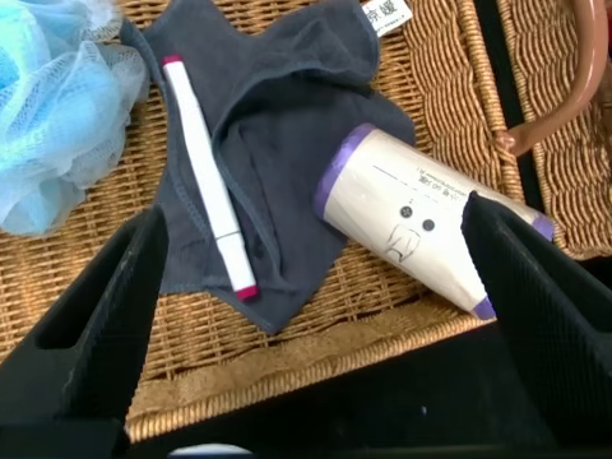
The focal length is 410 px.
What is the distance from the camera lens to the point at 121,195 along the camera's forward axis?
0.801 feet

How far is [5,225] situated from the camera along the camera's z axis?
0.606 ft

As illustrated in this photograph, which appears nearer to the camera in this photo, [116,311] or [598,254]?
[116,311]

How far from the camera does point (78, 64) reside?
0.166 m

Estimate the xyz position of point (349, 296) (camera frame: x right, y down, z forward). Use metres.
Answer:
(0.029, 0.045, 0.279)

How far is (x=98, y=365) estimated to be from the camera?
0.074 meters

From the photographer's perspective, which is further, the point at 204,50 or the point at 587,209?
the point at 587,209

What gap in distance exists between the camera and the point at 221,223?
23.1 cm

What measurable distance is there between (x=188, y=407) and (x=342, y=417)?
124 millimetres

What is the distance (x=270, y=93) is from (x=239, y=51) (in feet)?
0.119

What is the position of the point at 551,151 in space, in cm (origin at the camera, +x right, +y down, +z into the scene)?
(18.6, -5.9, 32.2)

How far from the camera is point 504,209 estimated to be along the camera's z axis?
0.352 feet

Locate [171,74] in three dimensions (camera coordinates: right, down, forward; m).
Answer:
(-0.080, -0.092, 0.238)

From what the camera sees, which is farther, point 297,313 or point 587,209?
point 587,209

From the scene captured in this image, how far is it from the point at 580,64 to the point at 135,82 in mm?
217

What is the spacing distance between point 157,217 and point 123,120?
0.110 meters

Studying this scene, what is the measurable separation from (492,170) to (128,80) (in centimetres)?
21.2

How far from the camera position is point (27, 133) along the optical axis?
0.156m

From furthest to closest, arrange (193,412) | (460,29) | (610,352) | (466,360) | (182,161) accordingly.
(466,360) → (460,29) → (182,161) → (193,412) → (610,352)

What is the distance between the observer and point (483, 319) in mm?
231

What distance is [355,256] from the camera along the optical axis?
0.925ft

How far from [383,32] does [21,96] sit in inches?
9.07

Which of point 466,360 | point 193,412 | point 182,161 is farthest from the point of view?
point 466,360
